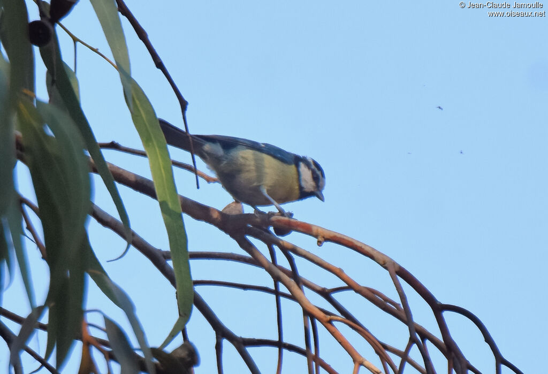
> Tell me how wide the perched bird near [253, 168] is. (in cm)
It measures about 3.9 centimeters.
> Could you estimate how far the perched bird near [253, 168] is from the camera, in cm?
About 58.3 centimeters.
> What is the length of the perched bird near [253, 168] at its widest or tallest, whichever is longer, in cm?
I'd say 10.7 centimeters.
